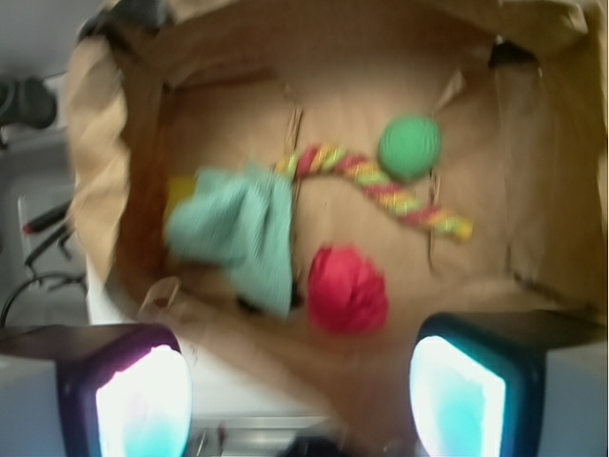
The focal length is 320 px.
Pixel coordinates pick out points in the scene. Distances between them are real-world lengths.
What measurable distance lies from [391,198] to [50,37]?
1.009 ft

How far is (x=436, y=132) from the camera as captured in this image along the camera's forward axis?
0.203 meters

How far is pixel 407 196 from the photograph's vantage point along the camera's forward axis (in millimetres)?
220

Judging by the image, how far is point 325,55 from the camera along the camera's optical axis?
0.739 ft

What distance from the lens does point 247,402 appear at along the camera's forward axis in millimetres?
236

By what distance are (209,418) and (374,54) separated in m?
0.301

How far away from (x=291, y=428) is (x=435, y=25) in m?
0.311

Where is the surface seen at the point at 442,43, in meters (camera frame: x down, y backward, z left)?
(-0.136, -0.215, -0.110)

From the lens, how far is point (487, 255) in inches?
8.96

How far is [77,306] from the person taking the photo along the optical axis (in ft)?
0.931

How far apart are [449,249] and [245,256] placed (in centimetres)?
15.1

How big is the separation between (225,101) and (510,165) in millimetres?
216

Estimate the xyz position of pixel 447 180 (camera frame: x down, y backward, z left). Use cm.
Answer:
(-3.9, -23.0, -11.8)

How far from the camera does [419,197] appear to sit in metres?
0.226

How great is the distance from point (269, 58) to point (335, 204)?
0.385 ft

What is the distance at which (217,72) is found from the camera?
229mm

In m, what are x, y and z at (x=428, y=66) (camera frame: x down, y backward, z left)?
(-0.124, -0.226, -0.104)

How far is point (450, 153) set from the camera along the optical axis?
229 mm
